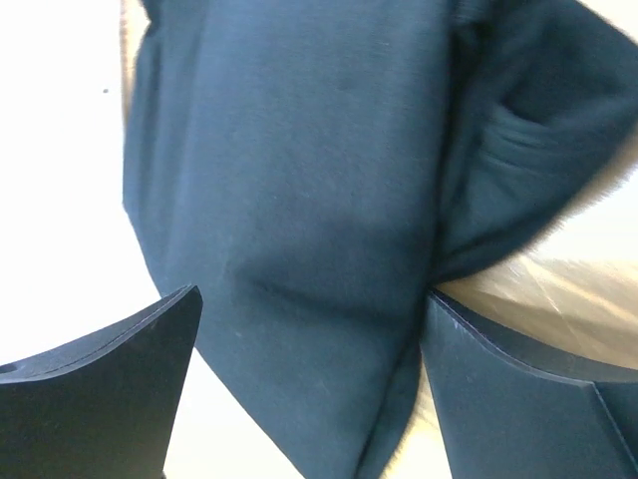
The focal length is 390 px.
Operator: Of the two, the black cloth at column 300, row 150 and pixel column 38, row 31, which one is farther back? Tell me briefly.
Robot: Pixel column 38, row 31, I'd say.
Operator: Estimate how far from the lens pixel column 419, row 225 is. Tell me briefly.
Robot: Depth: 4.7 inches.
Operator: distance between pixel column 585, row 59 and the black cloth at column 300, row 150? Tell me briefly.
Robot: Close to 3.4 inches.
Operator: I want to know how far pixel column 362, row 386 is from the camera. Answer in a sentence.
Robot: It's about 6.0 inches away.
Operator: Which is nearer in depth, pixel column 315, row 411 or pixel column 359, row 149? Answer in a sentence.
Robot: Pretty sure it's pixel column 359, row 149.
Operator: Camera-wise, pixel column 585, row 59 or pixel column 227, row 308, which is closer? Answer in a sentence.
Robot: Pixel column 585, row 59 is closest.
